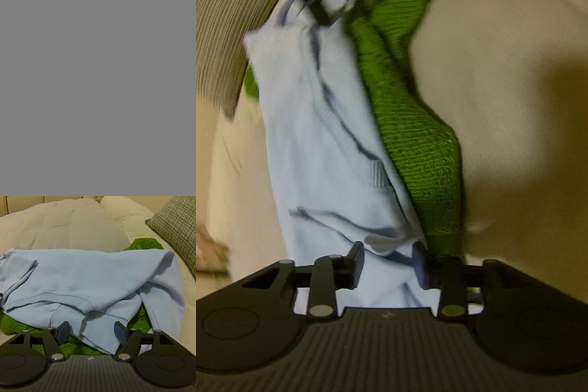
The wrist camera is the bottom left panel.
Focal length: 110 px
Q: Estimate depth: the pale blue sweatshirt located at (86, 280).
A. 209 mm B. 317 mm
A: A
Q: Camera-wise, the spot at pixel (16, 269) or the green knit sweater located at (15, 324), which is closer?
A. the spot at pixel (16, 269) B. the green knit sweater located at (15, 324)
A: B
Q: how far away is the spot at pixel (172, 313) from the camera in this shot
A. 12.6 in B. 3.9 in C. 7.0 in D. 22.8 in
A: C
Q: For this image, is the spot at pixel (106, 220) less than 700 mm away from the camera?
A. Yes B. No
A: A
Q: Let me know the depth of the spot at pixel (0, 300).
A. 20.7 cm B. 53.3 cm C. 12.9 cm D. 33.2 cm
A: A
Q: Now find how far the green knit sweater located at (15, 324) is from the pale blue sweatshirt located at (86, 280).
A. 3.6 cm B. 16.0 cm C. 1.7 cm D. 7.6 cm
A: B
